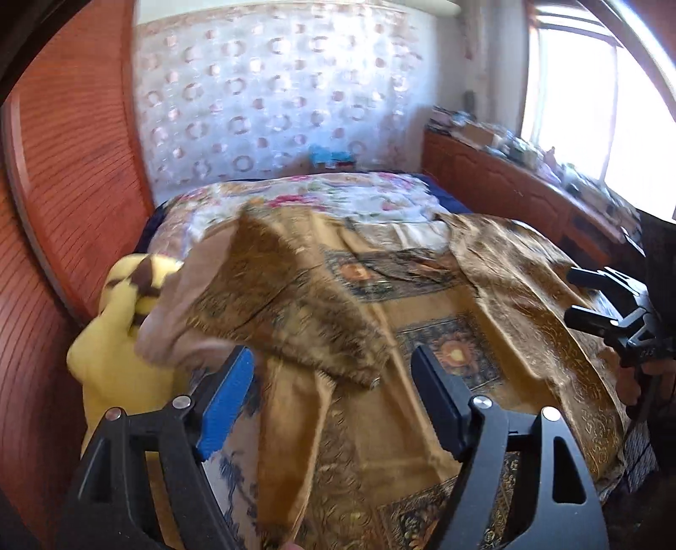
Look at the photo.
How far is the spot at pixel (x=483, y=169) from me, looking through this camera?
Approximately 55.5 in.
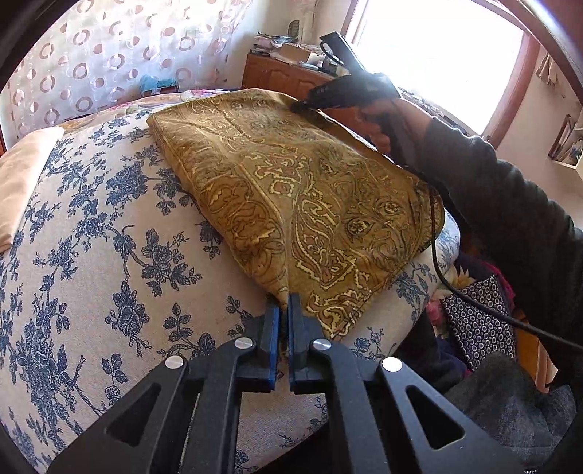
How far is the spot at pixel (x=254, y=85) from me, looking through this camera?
Approximately 65.5 in.
